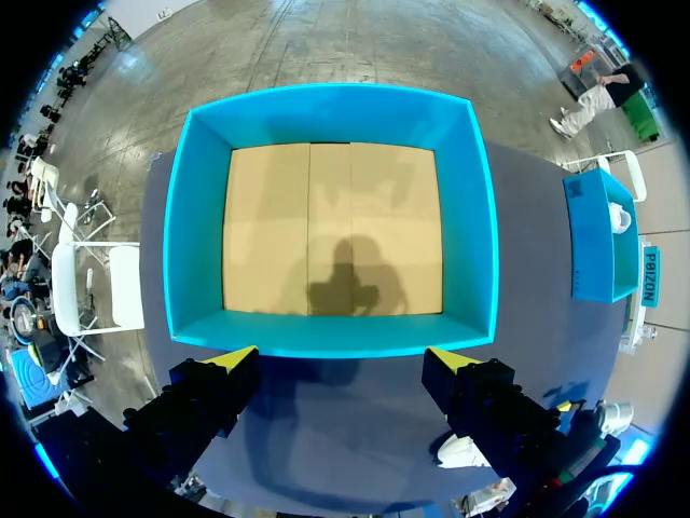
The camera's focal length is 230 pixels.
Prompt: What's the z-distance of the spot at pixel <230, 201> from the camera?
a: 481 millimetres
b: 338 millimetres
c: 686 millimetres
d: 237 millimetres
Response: b

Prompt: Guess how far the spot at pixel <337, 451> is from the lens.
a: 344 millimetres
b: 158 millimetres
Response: a

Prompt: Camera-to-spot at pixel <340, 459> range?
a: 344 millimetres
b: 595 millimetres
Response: a

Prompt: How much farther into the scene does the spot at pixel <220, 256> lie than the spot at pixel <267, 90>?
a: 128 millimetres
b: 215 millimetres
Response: a

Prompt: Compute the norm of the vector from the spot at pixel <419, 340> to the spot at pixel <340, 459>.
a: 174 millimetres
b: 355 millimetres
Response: b

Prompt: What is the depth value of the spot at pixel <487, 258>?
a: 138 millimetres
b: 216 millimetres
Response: b

